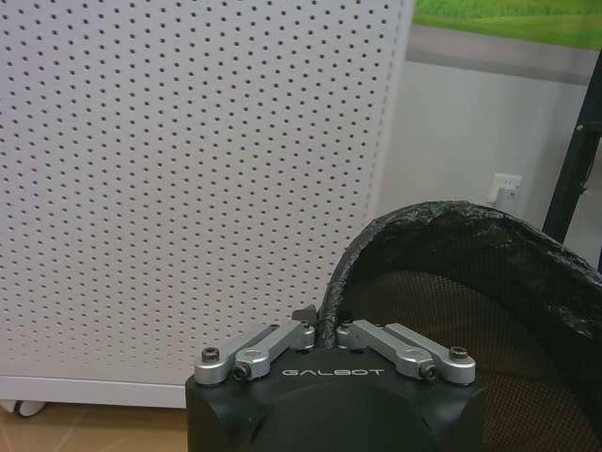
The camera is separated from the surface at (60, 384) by 557mm.
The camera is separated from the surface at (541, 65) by 977mm.
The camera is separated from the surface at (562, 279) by 258mm.
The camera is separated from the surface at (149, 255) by 508mm.
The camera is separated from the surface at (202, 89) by 451mm.
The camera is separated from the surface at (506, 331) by 283mm.
